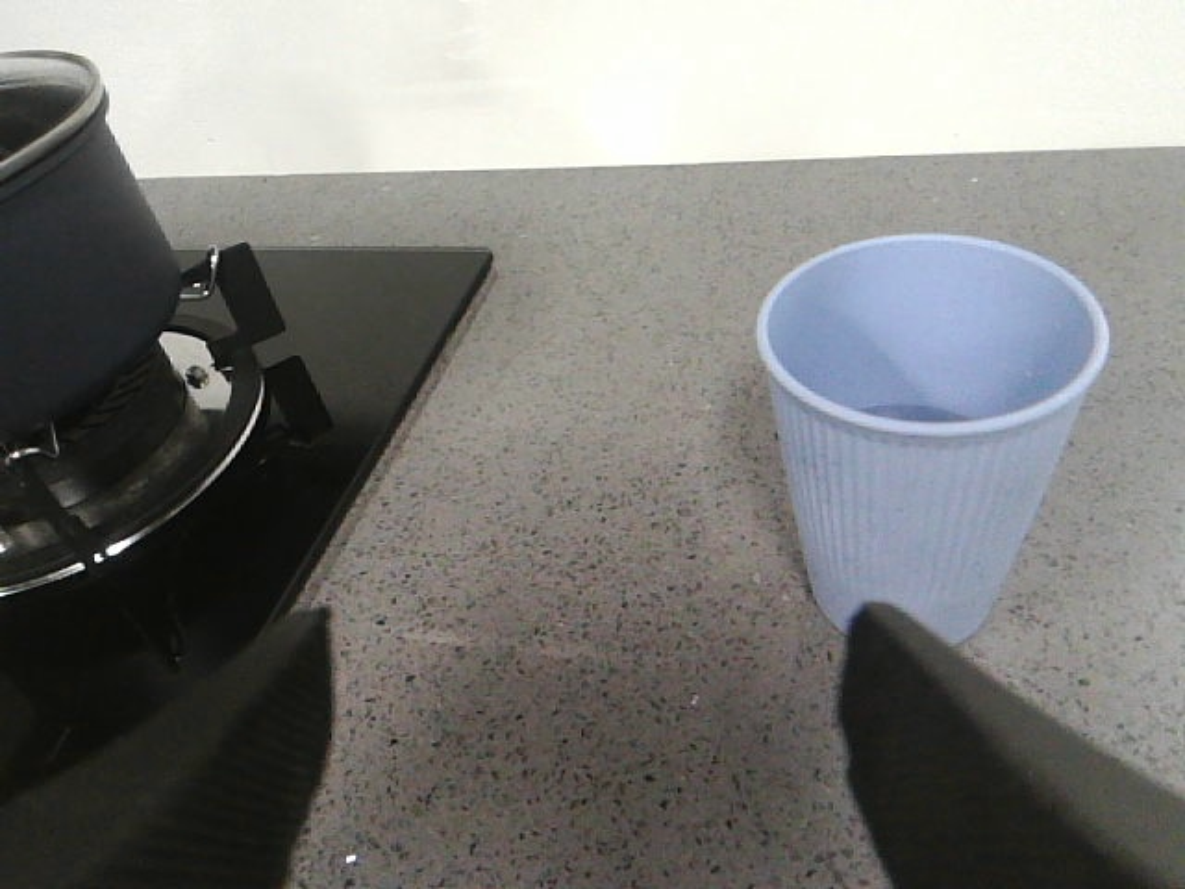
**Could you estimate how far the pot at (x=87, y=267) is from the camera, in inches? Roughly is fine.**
I'd estimate 13 in.

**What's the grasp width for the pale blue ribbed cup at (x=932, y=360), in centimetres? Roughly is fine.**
That'd be about 8 cm.

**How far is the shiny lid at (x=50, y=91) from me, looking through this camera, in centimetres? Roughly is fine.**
Around 34 cm.

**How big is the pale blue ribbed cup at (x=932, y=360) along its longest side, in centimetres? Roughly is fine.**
12 cm end to end.

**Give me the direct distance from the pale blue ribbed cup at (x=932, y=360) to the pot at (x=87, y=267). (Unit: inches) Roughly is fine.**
About 11 in.

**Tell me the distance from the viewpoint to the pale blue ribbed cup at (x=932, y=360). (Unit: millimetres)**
Maybe 274 mm.

